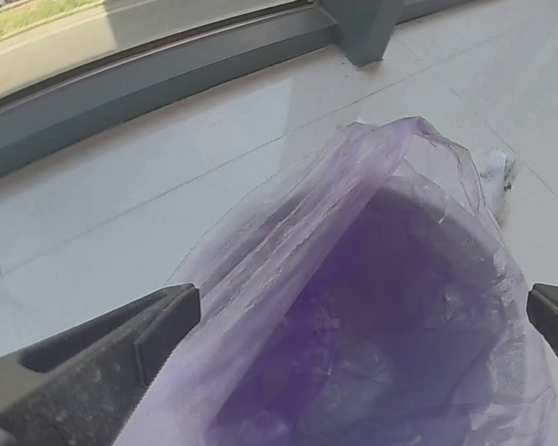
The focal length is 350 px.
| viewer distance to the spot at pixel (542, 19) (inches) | 30.0 |
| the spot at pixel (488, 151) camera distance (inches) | 21.6 |
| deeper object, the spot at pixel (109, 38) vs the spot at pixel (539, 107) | spot at pixel (539, 107) |
